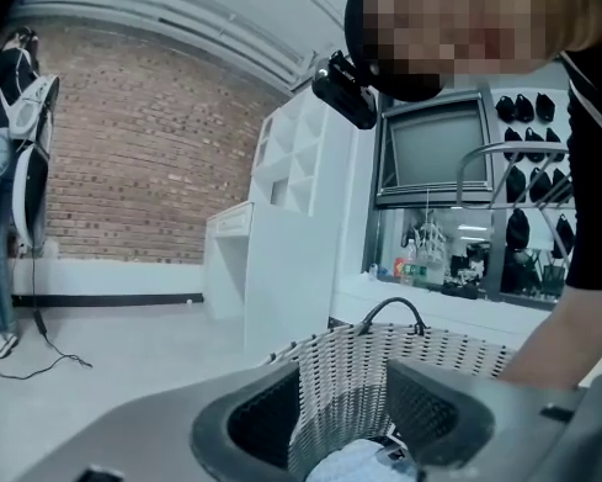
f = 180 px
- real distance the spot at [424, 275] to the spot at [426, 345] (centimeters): 118.3
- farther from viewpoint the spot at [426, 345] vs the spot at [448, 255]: spot at [448, 255]
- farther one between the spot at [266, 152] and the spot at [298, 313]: spot at [266, 152]
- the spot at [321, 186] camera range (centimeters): 111.2
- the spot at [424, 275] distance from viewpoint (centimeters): 121.6
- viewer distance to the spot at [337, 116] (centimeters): 118.2
